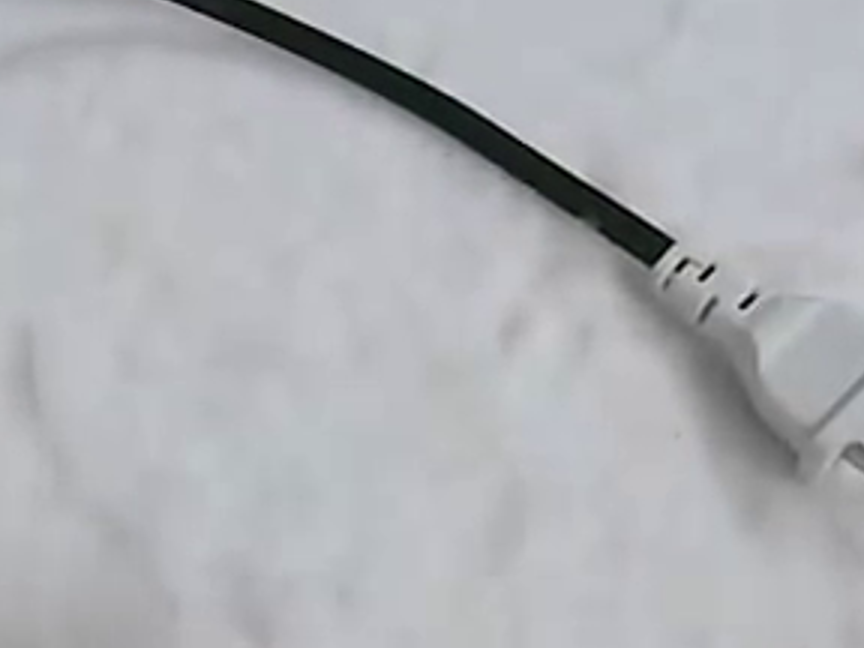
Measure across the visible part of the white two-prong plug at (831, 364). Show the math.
True size ≈ 2.2 cm
Edges: (798, 462), (851, 309)
Size in pixels = sqrt((851 - 798)^2 + (462 - 309)^2) = 162 px
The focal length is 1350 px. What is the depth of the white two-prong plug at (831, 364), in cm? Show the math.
Distance = focal length * true size / size in pixels = 1350 * 2.2 / 162 = 18.3 cm
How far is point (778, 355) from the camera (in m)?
0.188
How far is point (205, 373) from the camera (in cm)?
21.0
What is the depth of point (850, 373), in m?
0.184
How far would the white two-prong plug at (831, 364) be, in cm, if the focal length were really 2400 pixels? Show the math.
Distance = focal length * true size / size in pixels = 2400 * 2.2 / 162 = 32.6 cm
